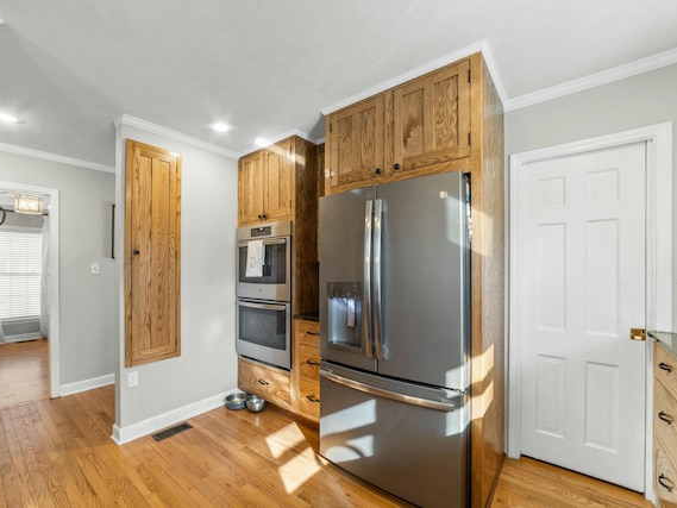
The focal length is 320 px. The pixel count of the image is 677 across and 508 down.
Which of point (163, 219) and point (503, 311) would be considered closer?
point (503, 311)

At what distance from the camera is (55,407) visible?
289 cm

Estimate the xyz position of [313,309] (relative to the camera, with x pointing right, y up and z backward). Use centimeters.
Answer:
(-23, -51, -287)

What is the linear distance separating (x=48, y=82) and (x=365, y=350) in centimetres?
258

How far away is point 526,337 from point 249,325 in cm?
230

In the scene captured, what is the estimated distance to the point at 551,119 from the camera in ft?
7.02

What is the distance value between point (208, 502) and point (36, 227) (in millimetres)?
6595

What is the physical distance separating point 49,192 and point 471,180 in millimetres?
3979

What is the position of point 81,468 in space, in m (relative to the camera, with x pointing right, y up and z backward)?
(-1.68, -1.40, -1.99)

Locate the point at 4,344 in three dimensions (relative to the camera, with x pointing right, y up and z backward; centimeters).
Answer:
(-574, -155, -517)

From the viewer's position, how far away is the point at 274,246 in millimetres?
2817

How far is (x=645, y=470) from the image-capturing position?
1874 millimetres

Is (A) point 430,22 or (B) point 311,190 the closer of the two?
(A) point 430,22

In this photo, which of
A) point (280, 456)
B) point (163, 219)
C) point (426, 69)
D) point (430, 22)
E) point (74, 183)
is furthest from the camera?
point (74, 183)

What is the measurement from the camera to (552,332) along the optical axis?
215cm

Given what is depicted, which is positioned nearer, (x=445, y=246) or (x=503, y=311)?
(x=445, y=246)

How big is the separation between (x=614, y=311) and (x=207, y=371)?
3122mm

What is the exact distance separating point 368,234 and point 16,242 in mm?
7009

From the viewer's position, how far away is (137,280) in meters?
2.46

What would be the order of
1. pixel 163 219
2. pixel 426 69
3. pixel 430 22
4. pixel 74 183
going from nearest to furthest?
pixel 430 22 < pixel 426 69 < pixel 163 219 < pixel 74 183

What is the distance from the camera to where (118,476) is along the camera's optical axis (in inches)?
75.7

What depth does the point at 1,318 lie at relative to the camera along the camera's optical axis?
5279 millimetres

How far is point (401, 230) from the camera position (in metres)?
1.76
